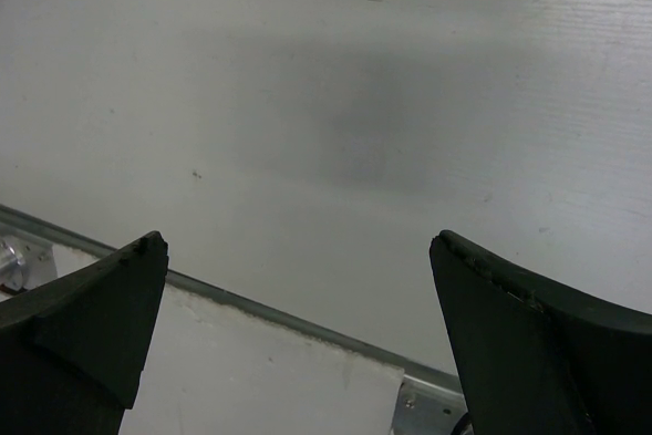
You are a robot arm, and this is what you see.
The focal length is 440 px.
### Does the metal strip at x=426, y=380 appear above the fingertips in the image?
no

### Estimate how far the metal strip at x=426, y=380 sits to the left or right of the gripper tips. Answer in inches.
right by 4.1

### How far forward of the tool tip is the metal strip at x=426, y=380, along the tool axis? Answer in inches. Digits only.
1.0

